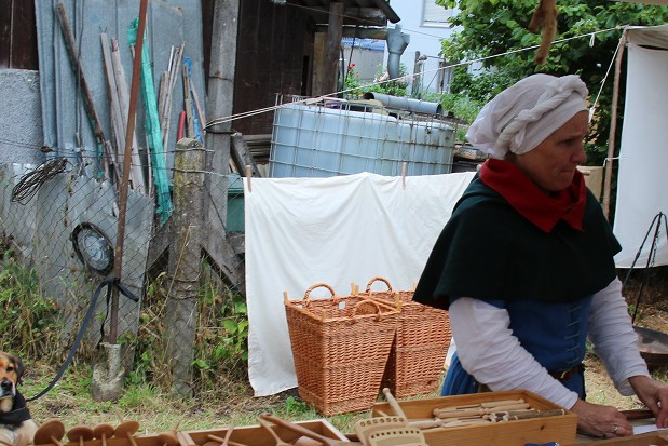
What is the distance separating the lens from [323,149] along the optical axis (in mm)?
7739

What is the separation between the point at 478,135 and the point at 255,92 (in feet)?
20.5

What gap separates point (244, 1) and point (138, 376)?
4.21 meters

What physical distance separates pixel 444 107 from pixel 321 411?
10.1 meters

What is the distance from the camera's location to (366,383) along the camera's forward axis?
5727 millimetres

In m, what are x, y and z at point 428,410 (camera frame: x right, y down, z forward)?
(0.26, 0.51, 2.26)

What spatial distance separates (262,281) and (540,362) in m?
3.48

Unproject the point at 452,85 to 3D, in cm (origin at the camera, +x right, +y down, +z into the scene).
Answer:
(161, -185, 1151)

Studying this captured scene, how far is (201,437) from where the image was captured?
200 centimetres

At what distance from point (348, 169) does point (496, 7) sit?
314 centimetres

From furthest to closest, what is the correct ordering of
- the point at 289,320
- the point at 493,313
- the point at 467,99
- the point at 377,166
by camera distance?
the point at 467,99 > the point at 377,166 > the point at 289,320 > the point at 493,313

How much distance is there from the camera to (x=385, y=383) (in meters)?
6.12

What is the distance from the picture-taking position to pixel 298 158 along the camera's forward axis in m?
7.88

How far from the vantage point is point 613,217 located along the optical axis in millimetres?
8210

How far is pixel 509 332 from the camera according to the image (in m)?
2.43

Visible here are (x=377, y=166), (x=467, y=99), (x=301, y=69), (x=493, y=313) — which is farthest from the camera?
(x=467, y=99)

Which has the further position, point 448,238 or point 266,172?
point 266,172

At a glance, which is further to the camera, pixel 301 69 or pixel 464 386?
pixel 301 69

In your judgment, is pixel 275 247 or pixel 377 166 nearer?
pixel 275 247

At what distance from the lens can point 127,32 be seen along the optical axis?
22.9ft

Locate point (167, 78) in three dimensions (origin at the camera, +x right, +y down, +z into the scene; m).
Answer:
(-1.37, -1.19, 7.11)

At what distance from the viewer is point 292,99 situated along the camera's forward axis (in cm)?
897

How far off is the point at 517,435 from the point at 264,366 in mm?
3852
